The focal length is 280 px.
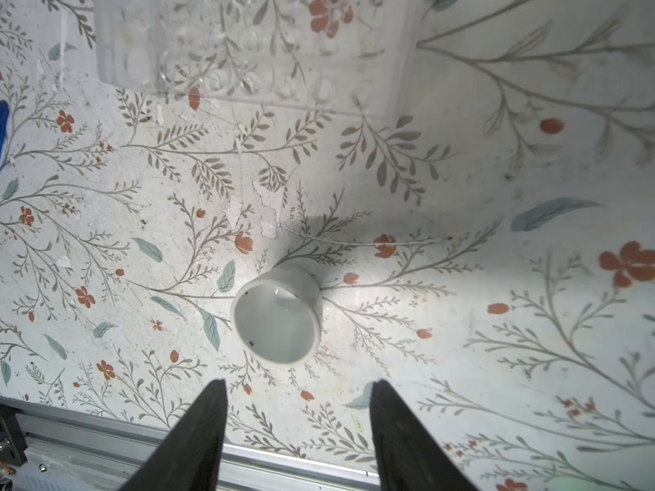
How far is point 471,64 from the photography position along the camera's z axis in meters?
0.119

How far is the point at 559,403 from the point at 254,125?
0.665 ft

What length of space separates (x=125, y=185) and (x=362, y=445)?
8.72 inches

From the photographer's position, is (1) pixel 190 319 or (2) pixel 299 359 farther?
(1) pixel 190 319

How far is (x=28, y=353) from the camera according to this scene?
0.780ft

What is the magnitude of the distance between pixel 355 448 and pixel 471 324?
0.358 ft

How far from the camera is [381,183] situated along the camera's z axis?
13.8 centimetres

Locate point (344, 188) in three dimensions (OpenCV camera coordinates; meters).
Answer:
(0.008, -0.028, 0.142)

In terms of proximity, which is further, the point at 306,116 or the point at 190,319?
the point at 190,319

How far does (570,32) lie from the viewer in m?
0.112

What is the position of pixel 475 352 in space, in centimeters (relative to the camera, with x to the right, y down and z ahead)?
(7.5, 5.2, 15.3)

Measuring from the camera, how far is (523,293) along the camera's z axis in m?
0.140

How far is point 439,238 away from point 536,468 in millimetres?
130

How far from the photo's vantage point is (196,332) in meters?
0.188

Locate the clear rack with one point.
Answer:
(253,52)

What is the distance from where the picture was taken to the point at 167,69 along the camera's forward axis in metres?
0.141

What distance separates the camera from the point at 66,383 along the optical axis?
0.776ft
